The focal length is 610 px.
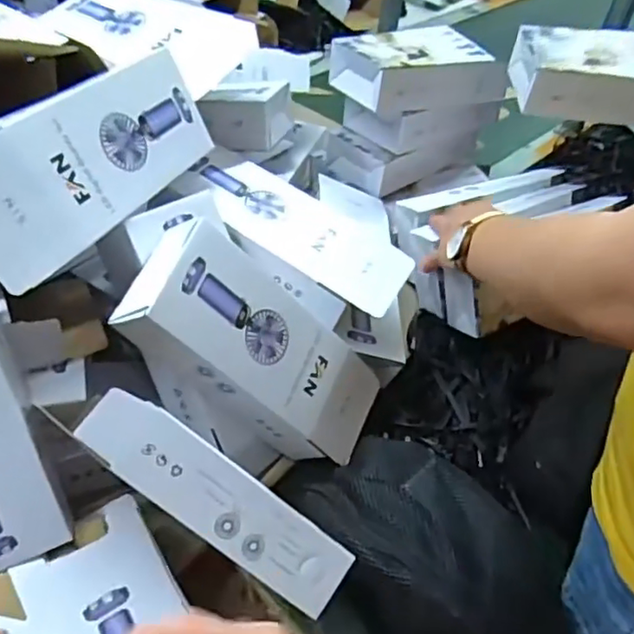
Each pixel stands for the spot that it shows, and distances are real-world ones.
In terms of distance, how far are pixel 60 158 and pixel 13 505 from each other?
0.814 ft

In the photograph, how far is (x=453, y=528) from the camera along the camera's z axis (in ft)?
1.706

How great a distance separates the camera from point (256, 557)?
1.433ft

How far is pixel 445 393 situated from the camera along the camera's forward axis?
663 millimetres

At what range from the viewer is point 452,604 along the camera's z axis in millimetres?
466

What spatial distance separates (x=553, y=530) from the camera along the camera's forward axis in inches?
22.91

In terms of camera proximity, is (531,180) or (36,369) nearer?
(36,369)

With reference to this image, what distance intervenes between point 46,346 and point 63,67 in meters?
0.229

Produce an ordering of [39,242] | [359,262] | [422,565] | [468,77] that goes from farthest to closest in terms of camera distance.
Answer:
[468,77], [359,262], [422,565], [39,242]

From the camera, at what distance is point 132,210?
1.607 ft

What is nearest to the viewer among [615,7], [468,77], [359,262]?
[359,262]

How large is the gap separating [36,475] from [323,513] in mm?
234

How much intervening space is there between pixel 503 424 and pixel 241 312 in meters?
0.310

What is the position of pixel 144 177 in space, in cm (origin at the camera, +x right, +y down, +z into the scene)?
(-14.3, -11.6, 50.9)

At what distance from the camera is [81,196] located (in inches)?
17.80

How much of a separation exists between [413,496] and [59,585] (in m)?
0.290

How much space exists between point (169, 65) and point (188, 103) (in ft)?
0.115

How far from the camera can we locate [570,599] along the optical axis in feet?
1.703

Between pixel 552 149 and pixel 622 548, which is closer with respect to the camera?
pixel 622 548

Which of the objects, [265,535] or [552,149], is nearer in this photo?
[265,535]

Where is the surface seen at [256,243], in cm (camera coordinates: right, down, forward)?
(-5.6, -6.9, 57.6)

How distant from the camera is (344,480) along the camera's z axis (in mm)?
561

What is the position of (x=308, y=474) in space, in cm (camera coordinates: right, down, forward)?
(-0.8, 14.5, 56.6)
